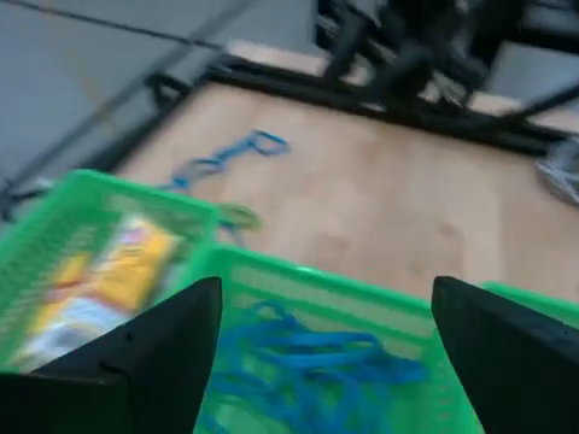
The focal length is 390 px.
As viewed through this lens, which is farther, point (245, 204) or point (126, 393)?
point (245, 204)

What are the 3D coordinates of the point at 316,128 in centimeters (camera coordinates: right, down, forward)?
(4.5, -14.7, 65.0)

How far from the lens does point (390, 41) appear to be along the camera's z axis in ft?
1.184

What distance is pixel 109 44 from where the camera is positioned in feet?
8.685

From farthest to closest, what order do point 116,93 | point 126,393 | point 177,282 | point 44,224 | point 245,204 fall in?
1. point 116,93
2. point 245,204
3. point 44,224
4. point 177,282
5. point 126,393

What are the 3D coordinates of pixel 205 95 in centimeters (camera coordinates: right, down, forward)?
(-15.0, -21.7, 70.3)

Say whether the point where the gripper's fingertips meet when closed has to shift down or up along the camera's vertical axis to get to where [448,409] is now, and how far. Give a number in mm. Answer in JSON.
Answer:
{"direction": "down", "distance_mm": 76}

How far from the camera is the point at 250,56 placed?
0.796 meters

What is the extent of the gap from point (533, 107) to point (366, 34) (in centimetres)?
37.4

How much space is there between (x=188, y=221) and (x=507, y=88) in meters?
0.996

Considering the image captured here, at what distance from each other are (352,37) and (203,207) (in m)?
0.217

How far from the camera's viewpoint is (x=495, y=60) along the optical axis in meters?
0.922

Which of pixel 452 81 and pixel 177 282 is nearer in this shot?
pixel 177 282

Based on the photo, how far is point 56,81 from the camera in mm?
2312

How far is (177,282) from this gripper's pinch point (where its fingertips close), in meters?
0.122

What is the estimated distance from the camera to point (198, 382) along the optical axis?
0.087m

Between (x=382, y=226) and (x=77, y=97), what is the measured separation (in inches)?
89.16

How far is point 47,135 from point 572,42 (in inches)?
84.92

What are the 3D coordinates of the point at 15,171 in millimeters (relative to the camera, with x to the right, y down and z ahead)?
(-1256, -207, 1784)

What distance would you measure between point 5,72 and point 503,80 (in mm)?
2685

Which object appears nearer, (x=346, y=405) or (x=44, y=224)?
(x=346, y=405)

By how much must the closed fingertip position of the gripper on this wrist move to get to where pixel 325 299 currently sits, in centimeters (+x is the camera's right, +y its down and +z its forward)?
(0.9, 2.7, 11.5)

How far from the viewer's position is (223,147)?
0.607 meters

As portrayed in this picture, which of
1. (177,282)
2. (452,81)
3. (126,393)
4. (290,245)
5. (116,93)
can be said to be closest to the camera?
(126,393)

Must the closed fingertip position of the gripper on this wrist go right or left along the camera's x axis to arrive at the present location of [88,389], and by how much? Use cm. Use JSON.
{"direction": "left", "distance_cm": 3.6}

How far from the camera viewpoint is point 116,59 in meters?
2.502

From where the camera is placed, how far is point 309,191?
0.551m
